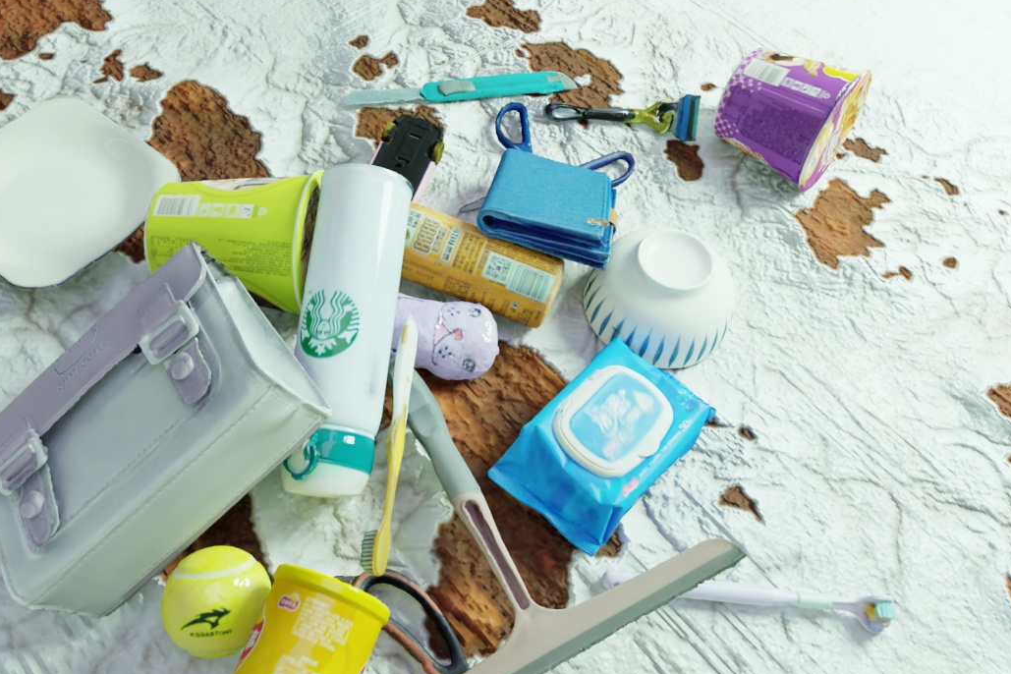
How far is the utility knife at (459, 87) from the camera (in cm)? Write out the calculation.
Edges: (345, 98), (574, 81)
Physical size across the view ~ 21.5 cm
Size in pixels = sqrt((574 - 345)**2 + (98 - 81)**2) = 230 px
Focal length ~ 900 px
Depth = focal length * physical size / size in pixels = 900 * 21.5 / 230 = 84.1 cm
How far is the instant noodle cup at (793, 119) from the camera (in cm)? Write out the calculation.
Edges: (870, 72), (798, 188)
Physical size across the view ~ 12.0 cm
Size in pixels = sqrt((870 - 798)**2 + (188 - 72)**2) = 137 px
Depth = focal length * physical size / size in pixels = 900 * 12.0 / 137 = 78.8 cm
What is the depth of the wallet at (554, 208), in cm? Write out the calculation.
Edges: (485, 195), (614, 230)
Physical size across the view ~ 10.6 cm
Size in pixels = sqrt((614 - 485)**2 + (230 - 195)**2) = 134 px
Depth = focal length * physical size / size in pixels = 900 * 10.6 / 134 = 71.2 cm
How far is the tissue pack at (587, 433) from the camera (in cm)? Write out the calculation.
Edges: (668, 373), (540, 514)
Physical size across the view ~ 13.3 cm
Size in pixels = sqrt((668 - 540)**2 + (514 - 373)**2) = 190 px
Depth = focal length * physical size / size in pixels = 900 * 13.3 / 190 = 63.0 cm
